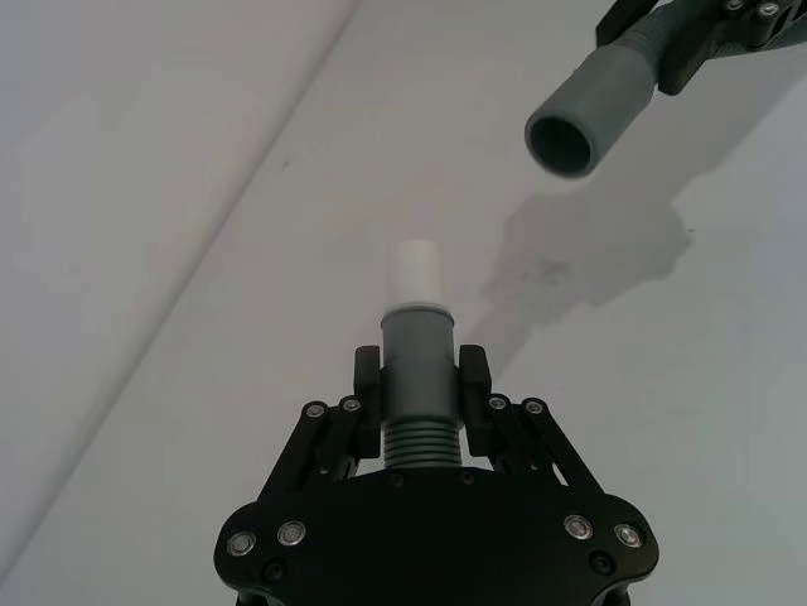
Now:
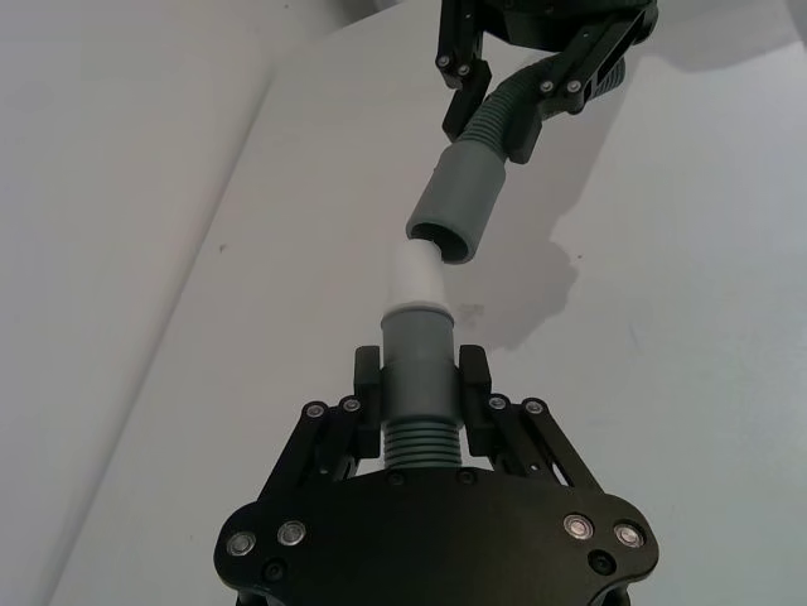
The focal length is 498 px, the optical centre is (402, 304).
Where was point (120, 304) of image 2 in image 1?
[182, 204]
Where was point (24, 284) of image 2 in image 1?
[95, 162]
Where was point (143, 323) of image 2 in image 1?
[201, 229]
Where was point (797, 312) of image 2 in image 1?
out of view
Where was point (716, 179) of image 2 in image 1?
out of view
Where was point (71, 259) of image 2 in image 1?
[142, 147]
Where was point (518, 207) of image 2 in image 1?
[632, 169]
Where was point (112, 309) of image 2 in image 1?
[174, 208]
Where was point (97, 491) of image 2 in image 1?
[134, 385]
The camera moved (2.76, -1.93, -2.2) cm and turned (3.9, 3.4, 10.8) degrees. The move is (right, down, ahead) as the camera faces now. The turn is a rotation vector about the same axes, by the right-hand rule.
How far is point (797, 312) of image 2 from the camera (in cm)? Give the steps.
Match in image 1: out of view, so can't triangulate
Depth ≈ 22.6 cm
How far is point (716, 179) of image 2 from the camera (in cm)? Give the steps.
Match in image 1: out of view, so can't triangulate
Depth ≈ 28.0 cm
